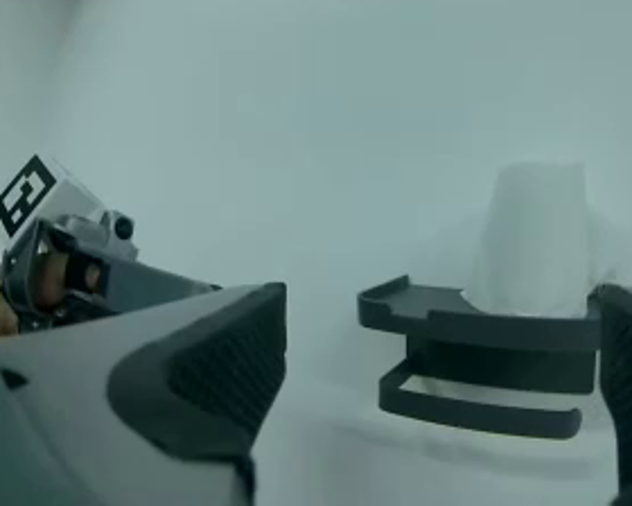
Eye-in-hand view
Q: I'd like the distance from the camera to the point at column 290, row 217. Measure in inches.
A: Maybe 16.6 in.
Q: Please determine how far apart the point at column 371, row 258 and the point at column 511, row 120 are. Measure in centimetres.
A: Just about 19.2 cm.
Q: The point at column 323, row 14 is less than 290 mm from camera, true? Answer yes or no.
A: no
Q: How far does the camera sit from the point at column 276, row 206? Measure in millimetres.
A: Roughly 437 mm.
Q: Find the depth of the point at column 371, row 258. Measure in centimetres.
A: The point at column 371, row 258 sits about 35.2 cm away.
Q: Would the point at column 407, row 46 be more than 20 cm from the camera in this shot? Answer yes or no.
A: yes
